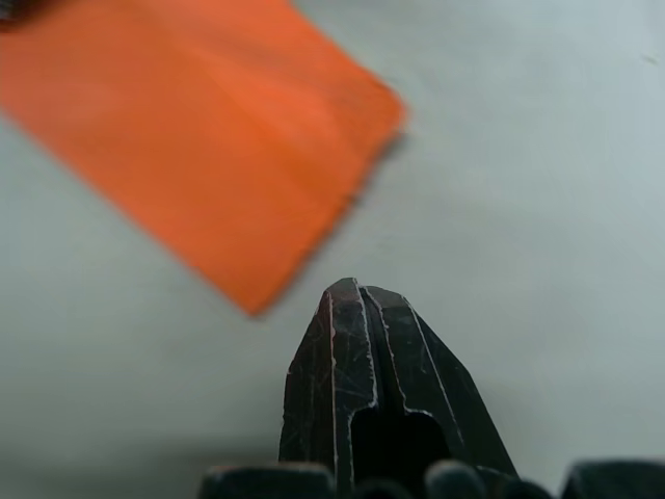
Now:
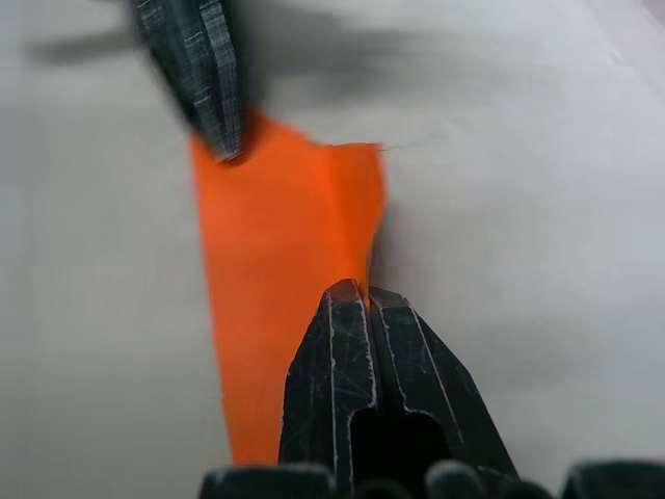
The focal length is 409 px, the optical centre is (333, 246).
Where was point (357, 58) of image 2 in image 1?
out of view
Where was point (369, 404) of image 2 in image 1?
on the gripper
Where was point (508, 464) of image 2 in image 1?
on the gripper
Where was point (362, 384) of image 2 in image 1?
on the gripper
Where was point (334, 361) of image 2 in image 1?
on the gripper
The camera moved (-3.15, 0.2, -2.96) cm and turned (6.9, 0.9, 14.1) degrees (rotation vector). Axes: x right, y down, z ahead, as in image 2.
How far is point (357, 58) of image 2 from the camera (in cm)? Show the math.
In image 1: out of view, so can't triangulate
Estimated depth ≈ 15.4 cm
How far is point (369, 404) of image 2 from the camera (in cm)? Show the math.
In image 1: it moves with the camera, so can't triangulate
Estimated depth ≈ 5.8 cm
